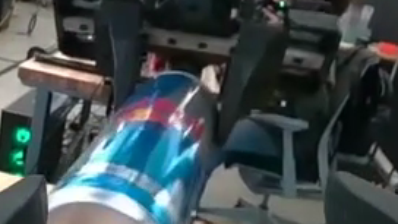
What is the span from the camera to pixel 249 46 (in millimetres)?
289

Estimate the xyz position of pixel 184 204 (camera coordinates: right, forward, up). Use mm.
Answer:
(-6, 187, -36)

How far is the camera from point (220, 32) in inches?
12.27

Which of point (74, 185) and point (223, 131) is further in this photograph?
point (223, 131)

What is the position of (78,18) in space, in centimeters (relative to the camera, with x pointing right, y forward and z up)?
(-8.1, 30.9, 6.2)

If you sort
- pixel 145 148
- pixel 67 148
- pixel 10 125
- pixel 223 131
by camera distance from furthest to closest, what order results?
pixel 67 148
pixel 10 125
pixel 223 131
pixel 145 148

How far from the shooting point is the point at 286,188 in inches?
89.39

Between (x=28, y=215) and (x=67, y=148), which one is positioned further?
(x=67, y=148)

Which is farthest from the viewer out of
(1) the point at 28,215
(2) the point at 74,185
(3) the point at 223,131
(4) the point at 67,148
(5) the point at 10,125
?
(4) the point at 67,148

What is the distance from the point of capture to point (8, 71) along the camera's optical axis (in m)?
4.536

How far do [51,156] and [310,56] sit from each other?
7.221 ft

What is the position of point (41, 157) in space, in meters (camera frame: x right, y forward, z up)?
(-0.717, 2.083, -0.207)

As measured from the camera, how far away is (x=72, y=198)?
15.4 centimetres

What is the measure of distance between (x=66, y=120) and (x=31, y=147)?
1.671 feet

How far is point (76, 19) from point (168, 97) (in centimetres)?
11.3

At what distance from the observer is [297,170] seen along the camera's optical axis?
2281mm

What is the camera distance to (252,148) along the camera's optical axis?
2244mm

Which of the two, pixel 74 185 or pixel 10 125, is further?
pixel 10 125

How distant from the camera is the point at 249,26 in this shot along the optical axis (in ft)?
0.957

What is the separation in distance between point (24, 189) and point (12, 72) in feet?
15.712

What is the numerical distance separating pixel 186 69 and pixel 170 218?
178 millimetres

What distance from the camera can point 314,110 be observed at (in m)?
2.111

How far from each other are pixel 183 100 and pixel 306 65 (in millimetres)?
112
